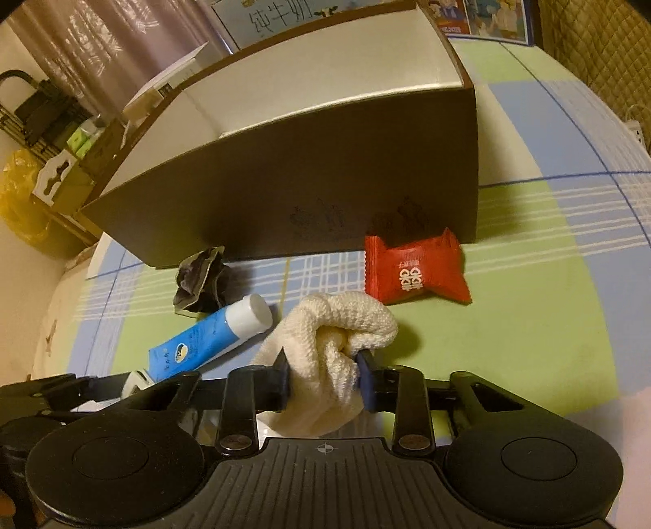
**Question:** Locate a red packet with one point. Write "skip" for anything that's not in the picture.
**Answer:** <413, 271>

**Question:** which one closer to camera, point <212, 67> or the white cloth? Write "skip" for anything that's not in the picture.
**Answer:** white cloth

